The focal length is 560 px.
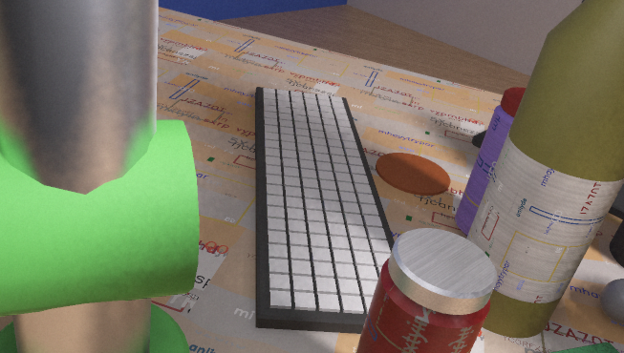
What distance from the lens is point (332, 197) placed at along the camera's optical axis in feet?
1.860

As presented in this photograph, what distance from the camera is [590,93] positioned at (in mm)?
361

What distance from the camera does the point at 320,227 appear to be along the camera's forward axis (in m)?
0.521

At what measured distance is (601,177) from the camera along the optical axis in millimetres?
386

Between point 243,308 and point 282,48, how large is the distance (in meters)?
0.632

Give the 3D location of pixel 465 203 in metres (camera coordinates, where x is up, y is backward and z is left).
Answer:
(-0.027, -0.569, -0.156)

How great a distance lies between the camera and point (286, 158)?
2.028ft

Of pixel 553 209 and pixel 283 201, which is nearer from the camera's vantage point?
pixel 553 209

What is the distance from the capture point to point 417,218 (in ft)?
1.944

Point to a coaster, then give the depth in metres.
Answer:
[413, 174], 0.666 metres

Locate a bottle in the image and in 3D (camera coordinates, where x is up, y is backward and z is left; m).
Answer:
(579, 134), at (0.028, -0.373, -0.178)

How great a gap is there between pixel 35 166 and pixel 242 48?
745mm

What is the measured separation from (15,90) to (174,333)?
0.658ft

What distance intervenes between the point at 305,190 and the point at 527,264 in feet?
0.747

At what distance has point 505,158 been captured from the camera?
1.394 feet

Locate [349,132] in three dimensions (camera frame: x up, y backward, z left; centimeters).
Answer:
(5.6, -70.2, -4.7)

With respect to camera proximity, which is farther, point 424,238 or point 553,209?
point 553,209

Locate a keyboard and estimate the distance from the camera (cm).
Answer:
[314,216], 53.5 cm

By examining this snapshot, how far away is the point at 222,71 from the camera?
84.5 centimetres

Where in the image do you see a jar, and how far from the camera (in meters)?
(422, 318), 0.285 meters
